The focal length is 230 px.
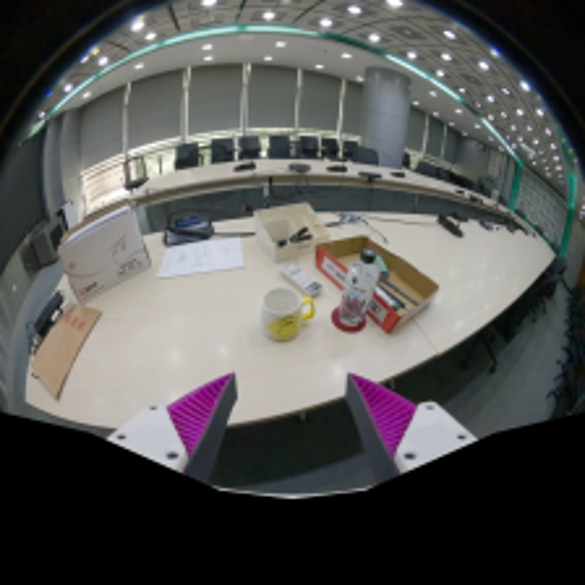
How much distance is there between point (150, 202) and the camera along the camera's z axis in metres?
1.56

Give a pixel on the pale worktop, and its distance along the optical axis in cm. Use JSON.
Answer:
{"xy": [158, 335], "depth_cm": 47.5}

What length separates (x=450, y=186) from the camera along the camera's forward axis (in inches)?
110.50

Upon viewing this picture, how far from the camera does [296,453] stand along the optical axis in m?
0.97

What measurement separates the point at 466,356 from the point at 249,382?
1.81m

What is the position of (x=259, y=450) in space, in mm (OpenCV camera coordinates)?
(-179, 839, 976)

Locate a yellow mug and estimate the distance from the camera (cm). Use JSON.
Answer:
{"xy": [288, 314], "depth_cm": 45.0}

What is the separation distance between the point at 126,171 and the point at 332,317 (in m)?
5.37

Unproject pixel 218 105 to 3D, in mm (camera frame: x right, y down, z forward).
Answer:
(-1650, -4037, 3465)

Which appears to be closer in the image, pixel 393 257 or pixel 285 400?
pixel 285 400

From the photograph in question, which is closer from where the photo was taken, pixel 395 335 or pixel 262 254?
pixel 395 335

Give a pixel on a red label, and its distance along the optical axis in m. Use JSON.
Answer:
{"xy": [340, 325], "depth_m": 0.536}

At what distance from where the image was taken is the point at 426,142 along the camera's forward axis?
18.503ft

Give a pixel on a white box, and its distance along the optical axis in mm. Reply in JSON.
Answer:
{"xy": [105, 249], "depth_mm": 511}

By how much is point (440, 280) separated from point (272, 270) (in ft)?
1.98

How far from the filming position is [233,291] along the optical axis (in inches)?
24.21

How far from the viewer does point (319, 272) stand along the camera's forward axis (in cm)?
70.1

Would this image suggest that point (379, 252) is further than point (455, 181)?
No

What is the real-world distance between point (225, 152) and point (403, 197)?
3.48 meters

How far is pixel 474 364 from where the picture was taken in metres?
1.37

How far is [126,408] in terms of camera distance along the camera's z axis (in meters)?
0.32
